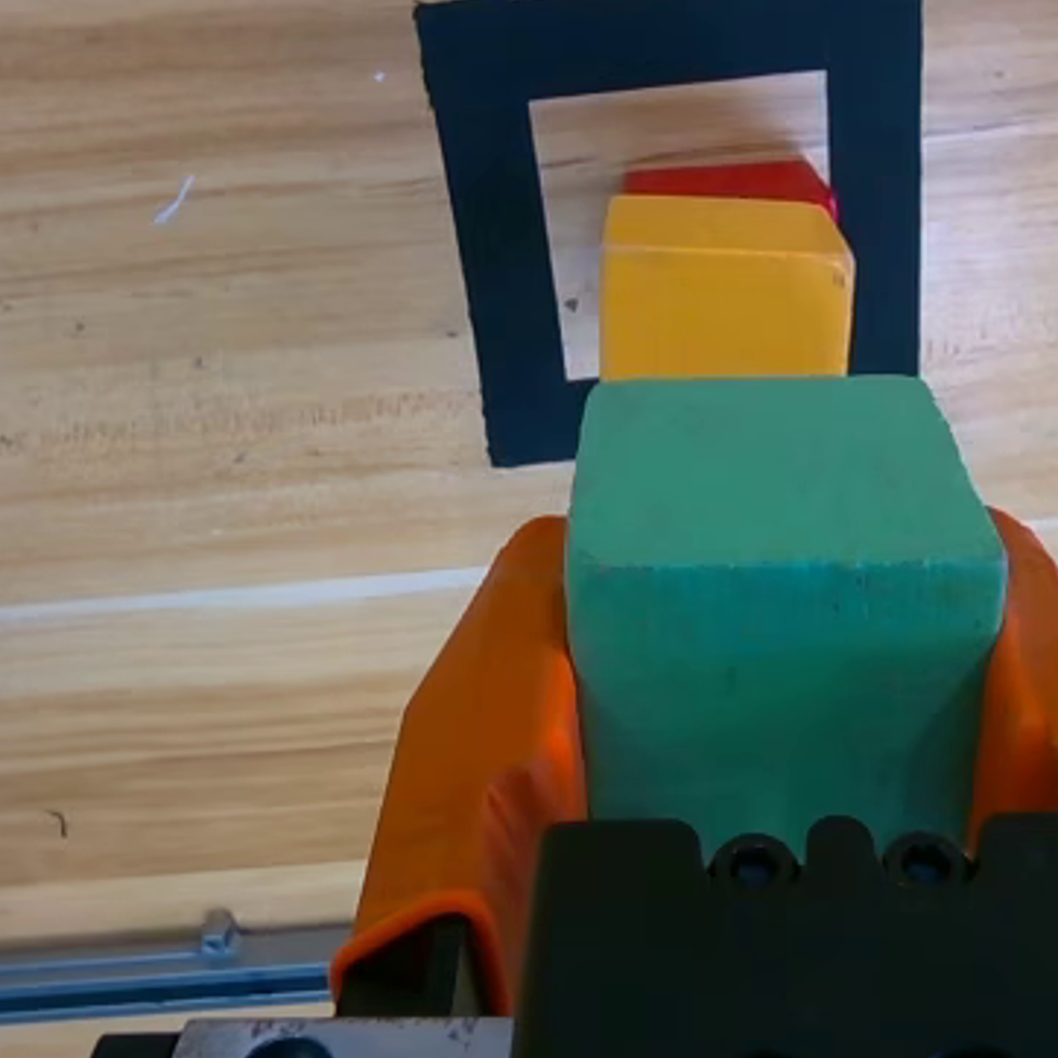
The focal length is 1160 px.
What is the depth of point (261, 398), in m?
0.266
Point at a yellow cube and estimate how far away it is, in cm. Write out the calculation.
Position in the image: (723, 287)
Endpoints: (603, 287), (851, 287)
Size in the image = 851 - 603 = 248 px
Real size ≈ 3.8 cm
Depth = focal length · real size / size in the image = 1160 · 3.8 / 248 = 17.8 cm
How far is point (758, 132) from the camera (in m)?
0.243
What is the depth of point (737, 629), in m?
0.111
